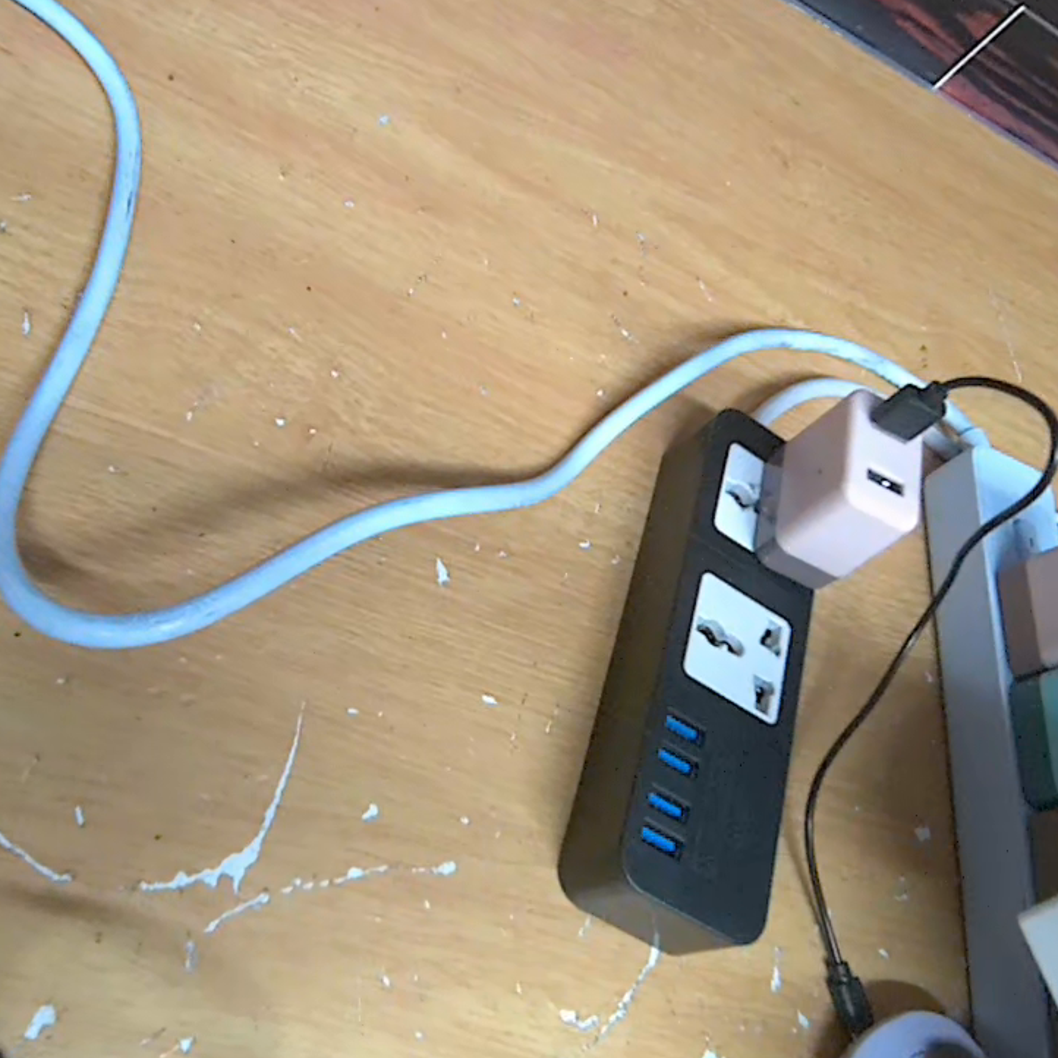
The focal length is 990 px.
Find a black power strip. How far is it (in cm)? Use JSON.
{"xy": [667, 862], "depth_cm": 25.8}
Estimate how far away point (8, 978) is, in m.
0.21
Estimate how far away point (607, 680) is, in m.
0.30
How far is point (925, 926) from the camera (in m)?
0.32
